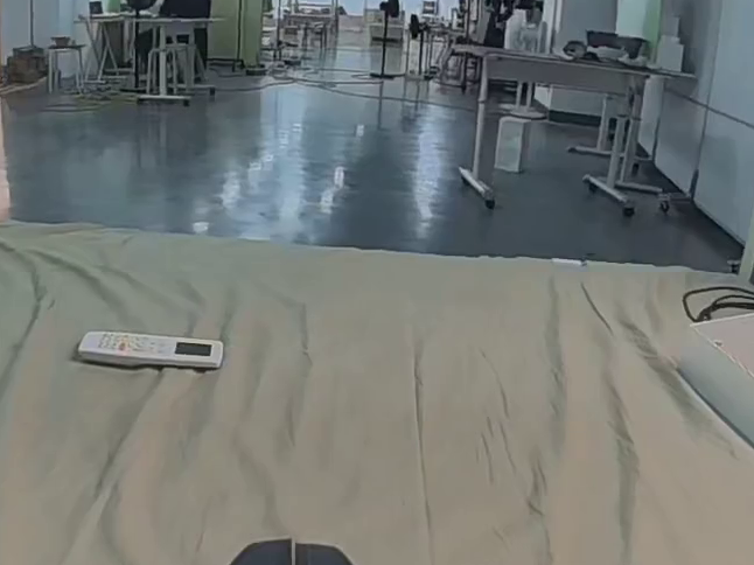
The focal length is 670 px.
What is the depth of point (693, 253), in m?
2.58
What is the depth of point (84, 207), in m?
2.97
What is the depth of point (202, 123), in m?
4.81
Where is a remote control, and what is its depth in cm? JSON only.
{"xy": [112, 349], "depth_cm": 70.7}
